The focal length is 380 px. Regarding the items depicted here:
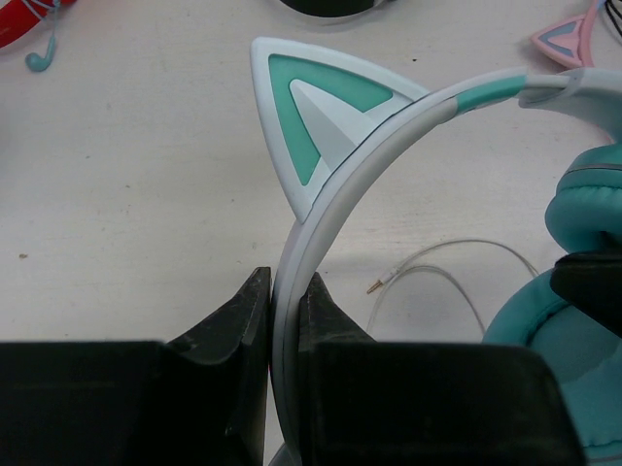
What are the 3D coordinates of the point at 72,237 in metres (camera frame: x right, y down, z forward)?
(-0.202, 0.001, 0.330)

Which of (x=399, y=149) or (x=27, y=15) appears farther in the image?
(x=27, y=15)

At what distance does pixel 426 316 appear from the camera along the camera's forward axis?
322 mm

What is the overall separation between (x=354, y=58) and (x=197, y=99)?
11.22 inches

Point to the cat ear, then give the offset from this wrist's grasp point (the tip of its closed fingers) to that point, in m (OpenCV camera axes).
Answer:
[311,107], offset (0.008, -0.053, -0.042)

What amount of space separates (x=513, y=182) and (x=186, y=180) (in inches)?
11.70

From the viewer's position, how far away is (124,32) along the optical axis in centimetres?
36.7

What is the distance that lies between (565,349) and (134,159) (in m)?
0.343

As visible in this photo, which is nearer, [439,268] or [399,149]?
[399,149]

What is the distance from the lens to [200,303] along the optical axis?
1.054 ft

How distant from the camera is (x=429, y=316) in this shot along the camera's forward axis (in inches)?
12.68

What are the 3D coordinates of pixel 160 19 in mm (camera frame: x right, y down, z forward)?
(-140, -213, 371)

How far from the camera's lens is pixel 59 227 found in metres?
0.331

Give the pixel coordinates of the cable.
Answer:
[457, 242]

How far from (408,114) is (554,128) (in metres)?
0.331

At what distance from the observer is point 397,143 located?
0.108m

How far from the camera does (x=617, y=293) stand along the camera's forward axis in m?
0.111

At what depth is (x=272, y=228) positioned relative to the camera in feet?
1.097
